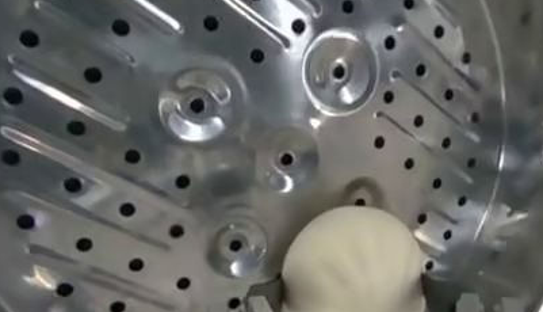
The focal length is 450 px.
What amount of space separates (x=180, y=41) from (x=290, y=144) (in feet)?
0.227

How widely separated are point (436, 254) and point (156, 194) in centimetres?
17.1

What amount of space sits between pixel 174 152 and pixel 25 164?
0.058 meters

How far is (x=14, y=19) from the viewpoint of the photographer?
0.608 ft

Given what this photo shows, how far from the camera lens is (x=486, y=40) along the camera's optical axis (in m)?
0.248

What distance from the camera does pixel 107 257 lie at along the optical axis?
21.5 cm

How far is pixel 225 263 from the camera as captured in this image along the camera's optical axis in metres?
0.232

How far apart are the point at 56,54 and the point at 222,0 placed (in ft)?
0.233

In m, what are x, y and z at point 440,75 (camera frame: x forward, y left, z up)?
(0.246, -0.096, 0.046)

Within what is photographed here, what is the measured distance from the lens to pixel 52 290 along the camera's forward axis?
0.210 meters

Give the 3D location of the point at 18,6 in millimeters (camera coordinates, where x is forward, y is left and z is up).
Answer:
(185, 93, 55)

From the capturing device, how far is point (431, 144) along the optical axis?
0.826ft

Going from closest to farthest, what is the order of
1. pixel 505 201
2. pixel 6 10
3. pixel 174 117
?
1. pixel 6 10
2. pixel 174 117
3. pixel 505 201

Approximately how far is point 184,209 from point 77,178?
0.047 m

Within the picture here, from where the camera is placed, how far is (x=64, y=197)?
0.205m

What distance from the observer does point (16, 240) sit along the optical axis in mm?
202

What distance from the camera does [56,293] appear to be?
0.211 meters

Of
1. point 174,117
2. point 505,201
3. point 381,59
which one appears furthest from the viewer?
point 505,201

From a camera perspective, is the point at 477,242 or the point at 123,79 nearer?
the point at 123,79

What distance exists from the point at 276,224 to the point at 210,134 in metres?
0.058

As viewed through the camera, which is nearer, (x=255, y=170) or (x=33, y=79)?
(x=33, y=79)

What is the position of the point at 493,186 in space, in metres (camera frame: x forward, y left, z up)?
(0.270, -0.143, -0.019)
